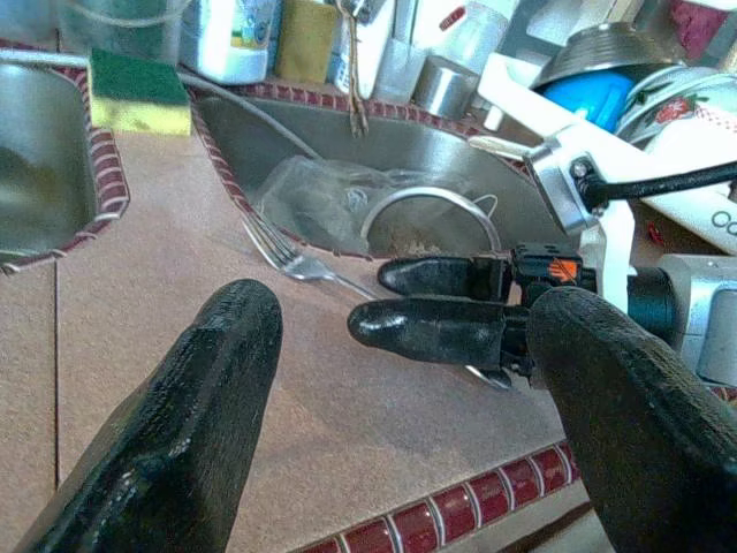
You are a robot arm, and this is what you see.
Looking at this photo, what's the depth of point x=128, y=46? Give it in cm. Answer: The depth is 38.9 cm.
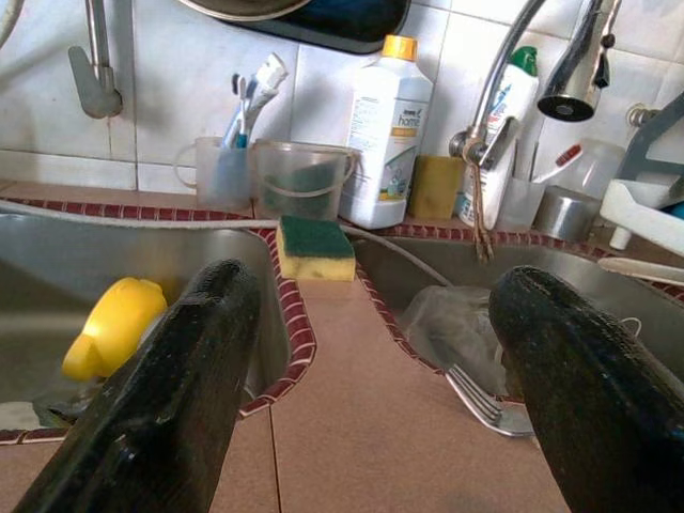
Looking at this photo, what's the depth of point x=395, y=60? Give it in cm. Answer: The depth is 48.0 cm.
